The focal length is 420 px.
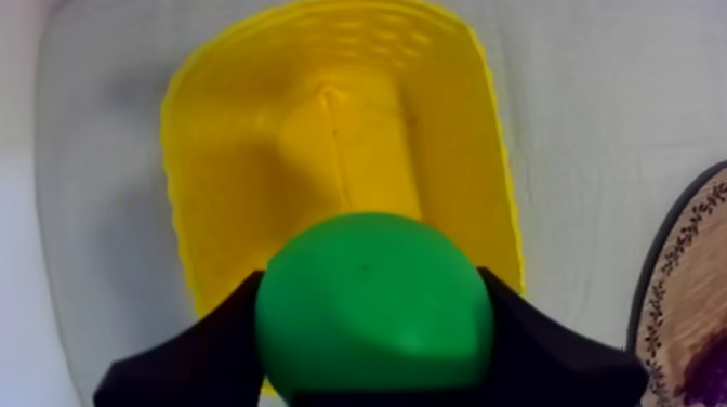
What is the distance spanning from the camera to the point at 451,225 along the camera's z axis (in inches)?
11.91

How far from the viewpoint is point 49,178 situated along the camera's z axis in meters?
0.339

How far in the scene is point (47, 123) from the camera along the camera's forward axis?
335 millimetres

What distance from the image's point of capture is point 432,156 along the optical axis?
0.314m

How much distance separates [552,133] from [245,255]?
0.267 metres

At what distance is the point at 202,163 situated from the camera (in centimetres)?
25.5

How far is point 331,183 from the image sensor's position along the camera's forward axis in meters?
0.334

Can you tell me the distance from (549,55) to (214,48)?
274 millimetres

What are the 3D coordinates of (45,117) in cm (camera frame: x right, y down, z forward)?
(-32.9, -9.3, 33.5)

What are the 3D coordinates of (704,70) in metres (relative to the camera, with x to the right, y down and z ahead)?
(0.365, -0.145, 0.317)

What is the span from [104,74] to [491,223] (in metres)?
0.364

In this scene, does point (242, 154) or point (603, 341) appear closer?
point (242, 154)

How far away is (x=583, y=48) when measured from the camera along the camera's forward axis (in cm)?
32.3

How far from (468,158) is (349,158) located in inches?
4.20

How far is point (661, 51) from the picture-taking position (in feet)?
1.046
